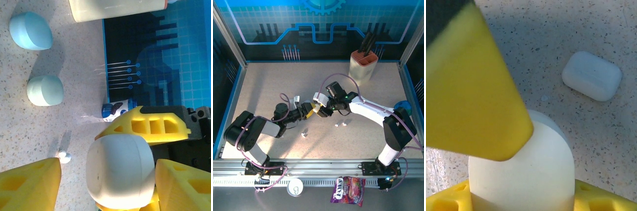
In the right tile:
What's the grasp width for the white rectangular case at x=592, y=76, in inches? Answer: around 2.3 in
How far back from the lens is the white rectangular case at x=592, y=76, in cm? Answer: around 19.9 cm
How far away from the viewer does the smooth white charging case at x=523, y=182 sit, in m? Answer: around 0.067 m
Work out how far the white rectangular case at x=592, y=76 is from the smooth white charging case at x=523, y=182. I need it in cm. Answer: around 16.5 cm
